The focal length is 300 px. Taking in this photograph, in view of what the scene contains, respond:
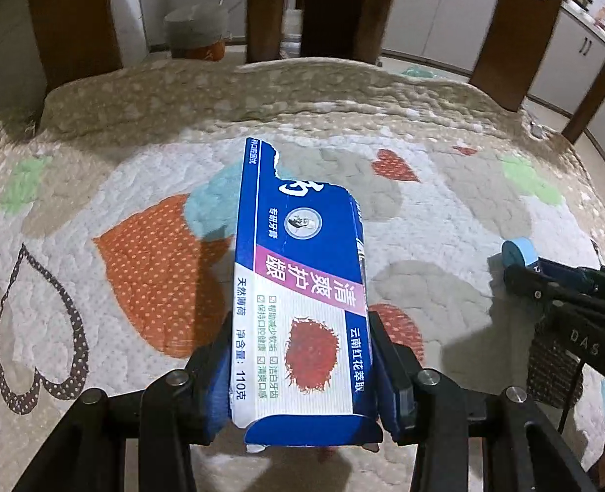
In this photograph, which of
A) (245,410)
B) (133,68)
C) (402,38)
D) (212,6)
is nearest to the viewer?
(245,410)

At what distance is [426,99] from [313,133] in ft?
0.441

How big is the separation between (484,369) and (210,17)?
1.270 metres

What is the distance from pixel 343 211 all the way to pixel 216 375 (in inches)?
3.01

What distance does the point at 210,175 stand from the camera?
0.747ft

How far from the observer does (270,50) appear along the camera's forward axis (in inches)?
8.47

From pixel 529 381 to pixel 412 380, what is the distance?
164 millimetres

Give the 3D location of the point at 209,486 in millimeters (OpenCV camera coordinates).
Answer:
(-48, 125, 114)

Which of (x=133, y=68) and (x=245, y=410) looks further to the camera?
(x=133, y=68)

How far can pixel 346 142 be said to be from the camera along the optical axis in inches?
10.21

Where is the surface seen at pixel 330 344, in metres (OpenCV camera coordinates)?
(0.009, 0.031, 0.093)

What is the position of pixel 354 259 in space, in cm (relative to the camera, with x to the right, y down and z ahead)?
(1.9, 0.5, 10.9)

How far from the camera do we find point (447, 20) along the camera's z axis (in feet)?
3.577

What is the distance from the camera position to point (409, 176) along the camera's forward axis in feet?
0.794

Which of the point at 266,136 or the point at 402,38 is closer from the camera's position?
the point at 266,136

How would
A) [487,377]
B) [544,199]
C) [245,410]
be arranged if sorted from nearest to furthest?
[245,410]
[487,377]
[544,199]

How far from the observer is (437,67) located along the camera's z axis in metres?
1.349

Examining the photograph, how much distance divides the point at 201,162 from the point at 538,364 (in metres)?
0.311

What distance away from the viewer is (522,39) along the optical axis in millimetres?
208

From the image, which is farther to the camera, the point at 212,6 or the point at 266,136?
the point at 212,6

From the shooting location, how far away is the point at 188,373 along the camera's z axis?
0.245 ft

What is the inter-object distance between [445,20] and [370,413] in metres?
1.719

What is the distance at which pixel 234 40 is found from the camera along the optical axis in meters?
1.211
